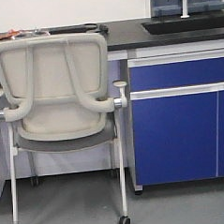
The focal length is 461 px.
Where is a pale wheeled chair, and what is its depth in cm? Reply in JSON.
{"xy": [59, 97], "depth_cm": 179.3}
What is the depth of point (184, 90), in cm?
202.4
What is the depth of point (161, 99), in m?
2.032
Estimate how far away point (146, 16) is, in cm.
255.0
